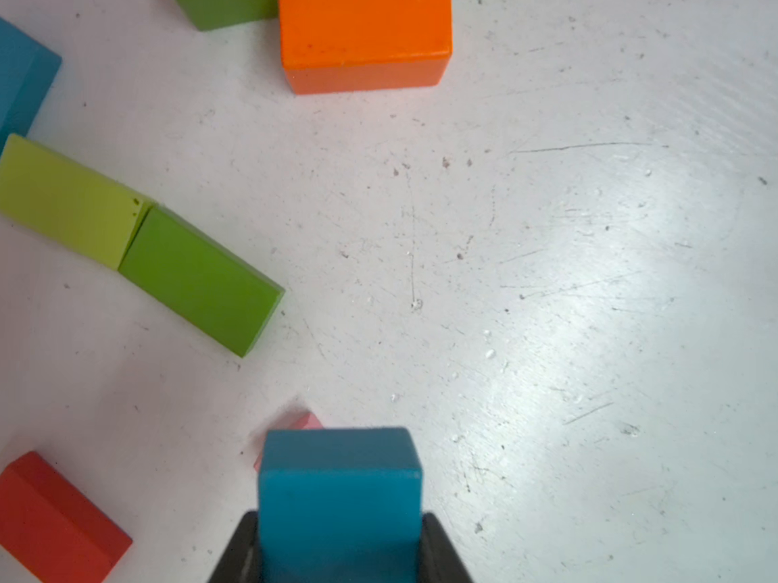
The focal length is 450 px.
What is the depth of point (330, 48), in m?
0.155
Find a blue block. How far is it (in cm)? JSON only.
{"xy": [1, 71], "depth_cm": 17.6}
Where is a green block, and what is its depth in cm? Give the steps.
Position in the image: (186, 271)
Endpoints: (135, 236), (265, 325)
Span in the image = √((265 - 135)² + (325 - 236)²) = 158 px
Actual span ≈ 6.1 cm
Distance from the camera = focal length × actual span / span in the image = 450 × 6.1 / 158 = 17.4 cm
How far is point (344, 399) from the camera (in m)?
0.193
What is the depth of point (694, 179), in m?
0.180
